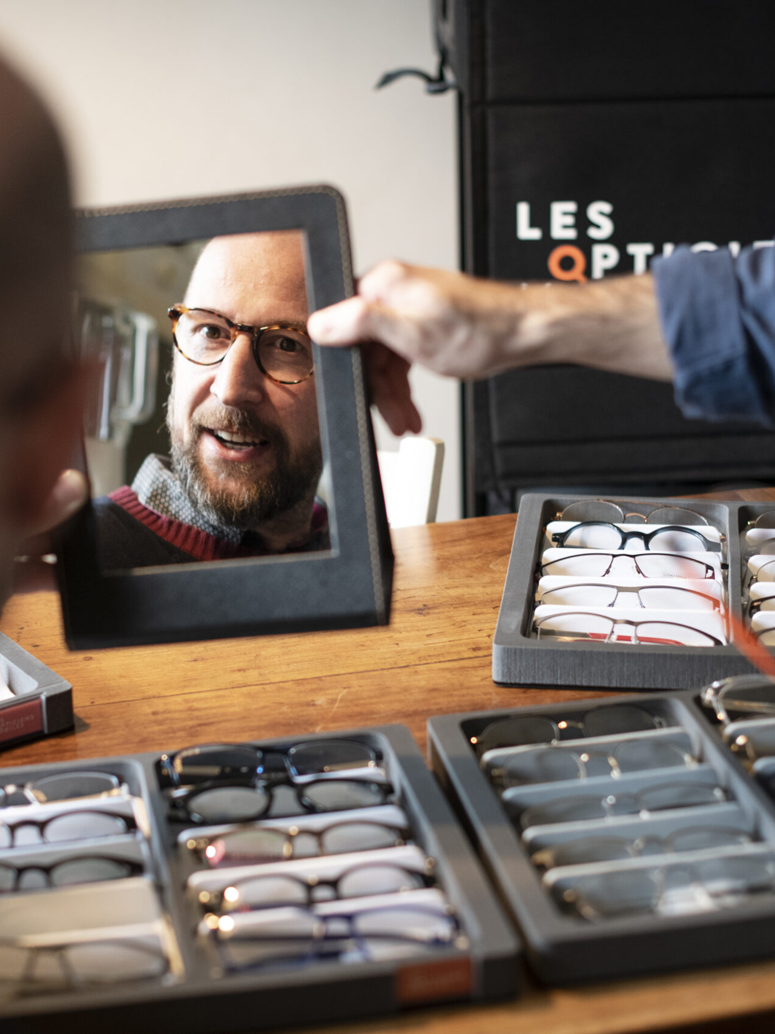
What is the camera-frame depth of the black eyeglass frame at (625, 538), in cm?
170.0
